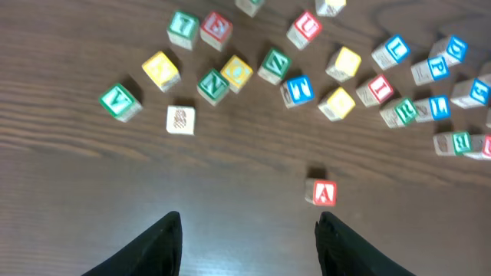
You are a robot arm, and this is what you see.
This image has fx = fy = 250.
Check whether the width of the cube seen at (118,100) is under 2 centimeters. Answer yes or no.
no
